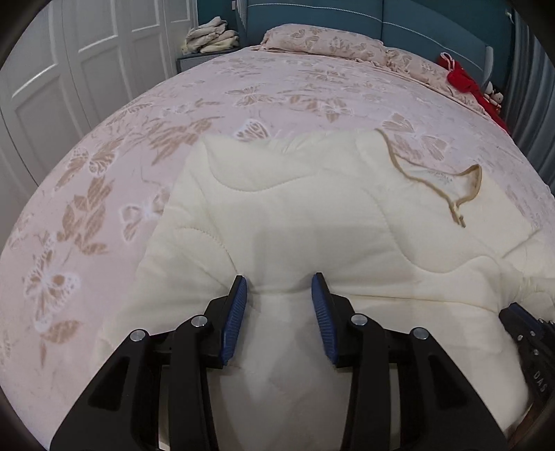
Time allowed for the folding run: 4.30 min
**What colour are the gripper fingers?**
The gripper fingers are black.

**Give me the direct distance from the bed at (104,173) to the point at (367,139).**
Estimated: 0.320 m.

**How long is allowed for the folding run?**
The folding run is allowed 4.30 min.

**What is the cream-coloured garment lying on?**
The cream-coloured garment is lying on the bed.

**Please report the distance between the lens and the bed at (104,173).**
Roughly 0.204 m.

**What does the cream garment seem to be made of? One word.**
Fabric

**Q: distance between the point at (179,262) and the point at (310,240)?**
They're about 0.079 m apart.

